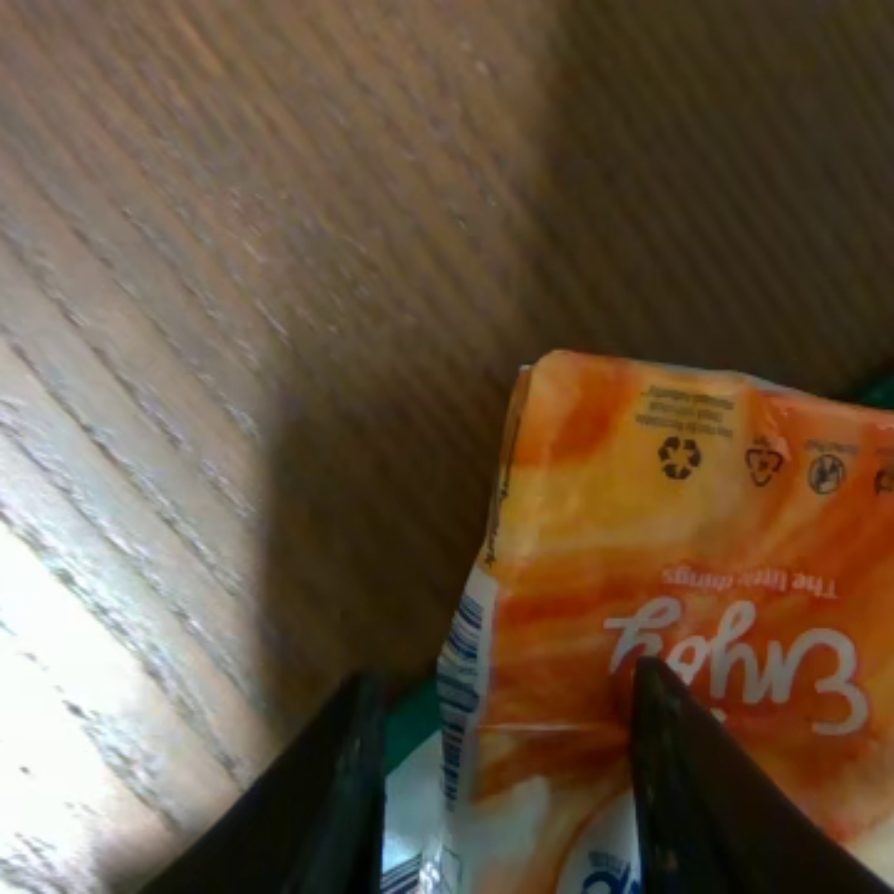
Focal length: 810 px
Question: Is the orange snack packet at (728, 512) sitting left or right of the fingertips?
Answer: Right.

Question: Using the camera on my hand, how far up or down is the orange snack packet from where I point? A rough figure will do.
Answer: Up: 28 mm.

